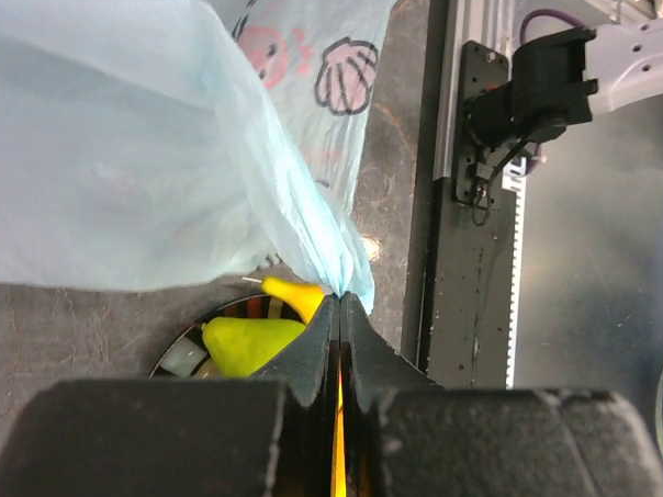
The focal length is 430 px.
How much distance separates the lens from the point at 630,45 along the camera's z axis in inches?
13.34

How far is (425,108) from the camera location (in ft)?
1.600

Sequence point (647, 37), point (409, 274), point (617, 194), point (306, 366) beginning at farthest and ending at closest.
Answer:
point (617, 194) → point (409, 274) → point (647, 37) → point (306, 366)

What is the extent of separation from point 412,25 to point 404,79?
0.221 feet

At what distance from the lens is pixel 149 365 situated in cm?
34.5

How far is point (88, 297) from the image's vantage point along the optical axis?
330 millimetres

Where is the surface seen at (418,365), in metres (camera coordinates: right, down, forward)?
(0.094, 0.127, 0.461)

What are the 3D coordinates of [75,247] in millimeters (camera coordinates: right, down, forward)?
(-190, -1, 323)

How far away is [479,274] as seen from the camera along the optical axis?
49.0 cm

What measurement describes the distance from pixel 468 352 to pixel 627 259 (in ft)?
1.073

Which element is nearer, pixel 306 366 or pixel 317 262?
pixel 306 366

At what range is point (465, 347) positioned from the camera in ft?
1.559

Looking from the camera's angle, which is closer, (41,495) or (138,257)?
(41,495)

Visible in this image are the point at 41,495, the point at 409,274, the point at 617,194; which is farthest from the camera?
the point at 617,194

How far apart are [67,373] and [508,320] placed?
445mm

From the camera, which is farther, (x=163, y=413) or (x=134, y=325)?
(x=134, y=325)

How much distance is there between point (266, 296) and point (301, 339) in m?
0.262

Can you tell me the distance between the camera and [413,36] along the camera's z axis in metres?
0.481

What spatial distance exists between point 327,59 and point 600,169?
0.531 metres

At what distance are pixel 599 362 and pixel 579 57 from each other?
1.348ft

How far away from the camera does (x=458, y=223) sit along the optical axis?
0.484m

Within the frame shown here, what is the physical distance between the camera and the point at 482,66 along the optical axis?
0.504 m

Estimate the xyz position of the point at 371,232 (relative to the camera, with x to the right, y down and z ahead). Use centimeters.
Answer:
(4.1, -1.7, 43.9)
